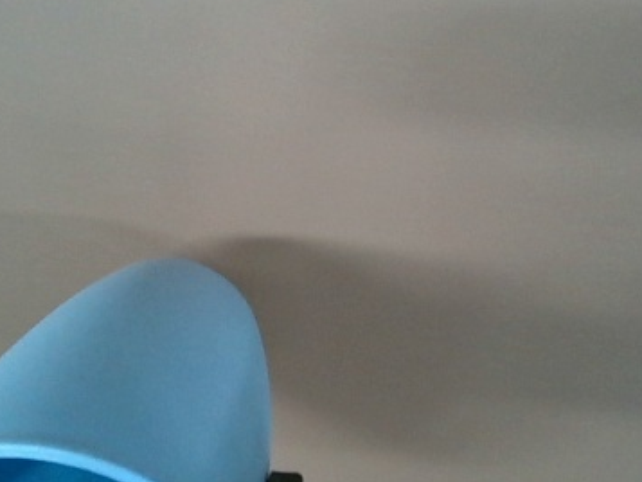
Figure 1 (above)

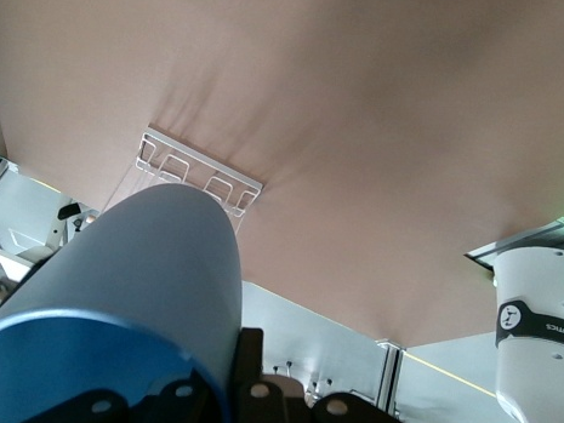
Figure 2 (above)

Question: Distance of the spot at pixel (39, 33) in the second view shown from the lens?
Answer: Close to 67.6 cm.

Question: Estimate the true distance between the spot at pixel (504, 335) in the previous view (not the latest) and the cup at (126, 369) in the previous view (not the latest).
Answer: Estimated: 14.0 cm.

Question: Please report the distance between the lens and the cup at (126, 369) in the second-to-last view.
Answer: I'd say 13.7 cm.

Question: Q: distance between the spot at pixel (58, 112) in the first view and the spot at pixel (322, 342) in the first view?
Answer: Roughly 11.9 cm.

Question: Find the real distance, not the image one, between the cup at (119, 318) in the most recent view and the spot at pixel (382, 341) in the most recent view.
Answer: Looks like 132.9 cm.

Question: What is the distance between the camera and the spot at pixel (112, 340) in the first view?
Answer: Estimated at 14.6 cm.

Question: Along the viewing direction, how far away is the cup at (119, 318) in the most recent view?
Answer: It's about 11.4 cm away.

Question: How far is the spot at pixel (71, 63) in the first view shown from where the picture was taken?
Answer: Estimated at 22.0 cm.

